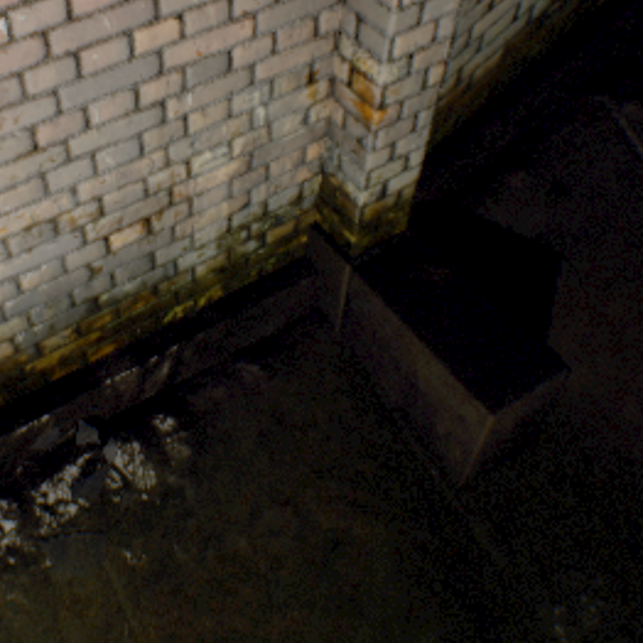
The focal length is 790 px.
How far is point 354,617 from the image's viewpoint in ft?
10.2

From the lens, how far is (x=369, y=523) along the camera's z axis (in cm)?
327

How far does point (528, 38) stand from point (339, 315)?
1311 mm

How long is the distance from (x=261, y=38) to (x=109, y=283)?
38.8 inches

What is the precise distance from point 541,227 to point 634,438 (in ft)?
2.69

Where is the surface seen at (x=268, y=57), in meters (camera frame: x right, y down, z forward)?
(-0.16, -0.80, 2.29)

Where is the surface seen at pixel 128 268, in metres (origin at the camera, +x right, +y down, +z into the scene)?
(-0.66, -0.18, 2.63)

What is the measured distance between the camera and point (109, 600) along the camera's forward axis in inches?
115

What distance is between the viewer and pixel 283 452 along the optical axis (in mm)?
3246

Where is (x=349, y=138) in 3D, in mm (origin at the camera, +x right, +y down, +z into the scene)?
(87, -624, 2656)

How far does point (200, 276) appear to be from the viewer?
2.93 meters

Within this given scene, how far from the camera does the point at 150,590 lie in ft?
9.74

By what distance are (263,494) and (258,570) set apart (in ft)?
0.84

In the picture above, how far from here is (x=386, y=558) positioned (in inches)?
127

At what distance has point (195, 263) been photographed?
285cm

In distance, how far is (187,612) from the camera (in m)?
2.99
